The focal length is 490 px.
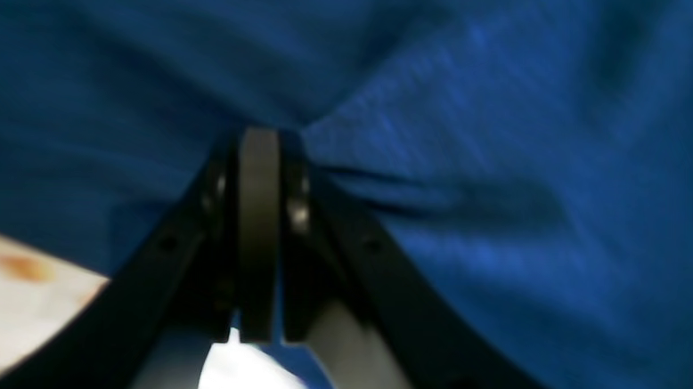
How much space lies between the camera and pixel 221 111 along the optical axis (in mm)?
173

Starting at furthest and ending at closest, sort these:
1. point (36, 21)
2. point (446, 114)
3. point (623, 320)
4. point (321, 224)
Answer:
point (623, 320) > point (446, 114) > point (36, 21) > point (321, 224)

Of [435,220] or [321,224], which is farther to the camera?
[435,220]

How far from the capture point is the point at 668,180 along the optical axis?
22.3cm

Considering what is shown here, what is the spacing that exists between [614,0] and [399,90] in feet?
0.287

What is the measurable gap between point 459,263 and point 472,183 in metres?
0.032

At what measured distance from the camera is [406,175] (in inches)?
7.53

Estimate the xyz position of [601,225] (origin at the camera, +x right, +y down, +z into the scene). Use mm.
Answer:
(102, 13, 218)

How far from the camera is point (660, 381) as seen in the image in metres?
0.243

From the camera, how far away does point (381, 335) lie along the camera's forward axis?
6.6 cm

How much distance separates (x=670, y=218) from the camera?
22.6cm

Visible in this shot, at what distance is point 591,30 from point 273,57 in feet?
0.397

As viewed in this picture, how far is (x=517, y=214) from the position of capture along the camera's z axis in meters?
0.206

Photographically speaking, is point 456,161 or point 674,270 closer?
point 456,161

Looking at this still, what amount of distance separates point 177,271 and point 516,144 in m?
0.160

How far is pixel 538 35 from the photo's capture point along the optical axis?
0.648 feet

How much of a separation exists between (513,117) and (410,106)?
41 millimetres

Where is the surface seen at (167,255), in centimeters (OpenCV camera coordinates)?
(-2.9, 1.0, 7.5)

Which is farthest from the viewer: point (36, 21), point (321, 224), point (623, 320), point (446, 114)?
point (623, 320)

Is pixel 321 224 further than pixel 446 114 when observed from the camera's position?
No

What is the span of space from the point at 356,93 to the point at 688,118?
5.41 inches

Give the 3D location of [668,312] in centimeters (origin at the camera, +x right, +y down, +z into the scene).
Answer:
(13.7, 5.1, 23.4)

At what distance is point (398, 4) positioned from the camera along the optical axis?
184mm
